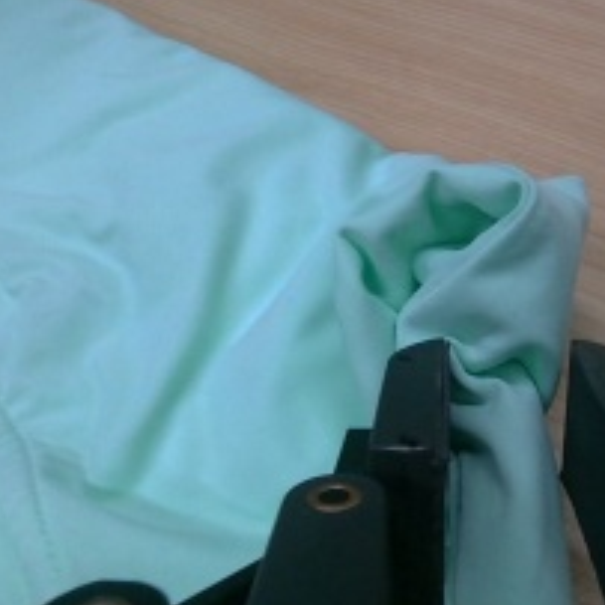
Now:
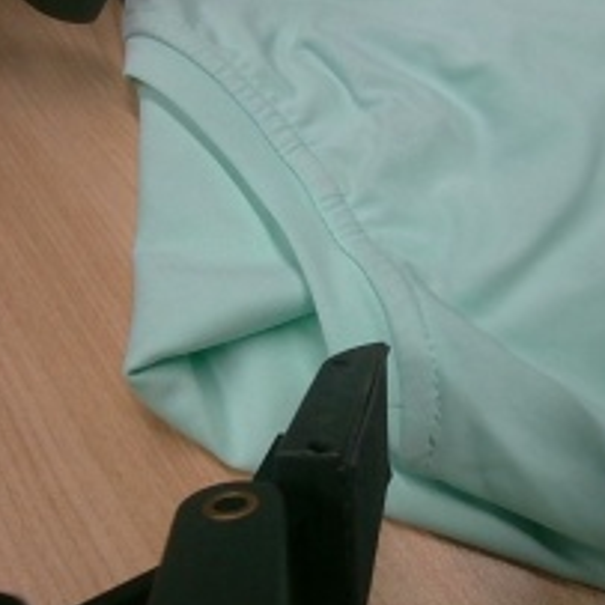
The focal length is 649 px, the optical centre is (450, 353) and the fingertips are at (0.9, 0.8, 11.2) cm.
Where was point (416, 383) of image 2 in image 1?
[36, 586]
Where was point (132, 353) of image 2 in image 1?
out of view
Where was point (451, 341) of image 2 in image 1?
[68, 529]
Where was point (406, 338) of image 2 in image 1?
[22, 542]
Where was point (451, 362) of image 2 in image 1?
[68, 550]
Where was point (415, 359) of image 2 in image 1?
[32, 561]
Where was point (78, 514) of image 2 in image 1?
out of view
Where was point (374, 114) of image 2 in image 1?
[21, 301]
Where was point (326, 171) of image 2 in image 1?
out of view
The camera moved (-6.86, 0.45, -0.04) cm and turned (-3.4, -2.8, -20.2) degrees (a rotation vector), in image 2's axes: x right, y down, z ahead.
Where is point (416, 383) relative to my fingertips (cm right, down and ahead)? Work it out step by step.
In image 1: (36, 586)
Lens distortion: small
Without the rotation = (36, 586) rotated by (3.4, 2.8, 20.2) degrees = (38, 394)
Parallax in x = 38 - 416 = -378 px
Pixels from centre = 38 - 450 = -412 px
Depth = (focal length * move right - pixels from centre * move ahead) / parallax = (649 * (-6.86) - (-412) * (-0.04)) / (-378) = (-4452.14 - 16.48) / (-378) = -4468.62 / (-378) = 11.8 cm
Right of the camera = (x - centre x) * depth / focal length = (416 - 450) * 11.8 / 649 = -0.6 cm
Down from the camera = (y - centre y) * depth / focal length = (383 - 353) * 11.8 / 649 = 0.5 cm
From the fingertips = (right, down, depth) - fingertips = (-0.6, 0.5, 11.8) - (0.9, 0.8, 11.2) = (-1.5, -0.3, 0.6) cm
Between the fingers? maybe
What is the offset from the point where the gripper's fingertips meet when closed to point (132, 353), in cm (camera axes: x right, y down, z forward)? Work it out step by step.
In image 1: out of view, so can't triangulate
Estimated depth ≈ 11.6 cm
Right of the camera = (x - centre x) * depth / focal length = (132 - 450) * 11.6 / 649 = -5.7 cm
Down from the camera = (y - centre y) * depth / focal length = (353 - 353) * 11.6 / 649 = 0.0 cm
From the fingertips = (right, down, depth) - fingertips = (-5.7, 0.0, 11.6) - (0.9, 0.8, 11.2) = (-6.6, -0.8, 0.4) cm
Between the fingers? no
